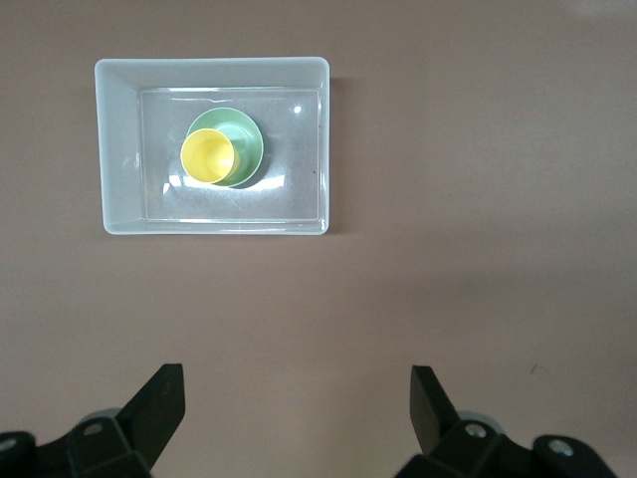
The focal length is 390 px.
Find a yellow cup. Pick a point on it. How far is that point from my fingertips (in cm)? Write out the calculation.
Where the fingertips would meet: pixel (297, 389), depth ≈ 16.4 cm
Yellow cup: pixel (209, 154), depth ≈ 55.9 cm
Ahead = object depth - fingertip depth = 55.9 - 16.4 = 39.5 cm
Right of the fingertips ≈ -15.2 cm
Down from the fingertips ≈ -19.0 cm
Total distance = sqrt(ahead^2 + right^2 + down^2) = sqrt(39.5^2 + (-15.2)^2 + (-19.0)^2) = 46.4 cm
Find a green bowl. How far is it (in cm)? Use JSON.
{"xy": [231, 121], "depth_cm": 61.9}
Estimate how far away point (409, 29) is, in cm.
60.4
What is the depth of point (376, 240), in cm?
64.2
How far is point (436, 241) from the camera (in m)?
0.64
